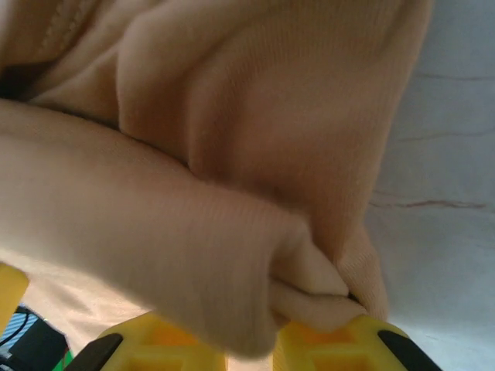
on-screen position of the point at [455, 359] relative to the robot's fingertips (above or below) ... below
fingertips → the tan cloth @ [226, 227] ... 4.7 cm
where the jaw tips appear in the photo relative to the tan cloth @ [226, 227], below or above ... below
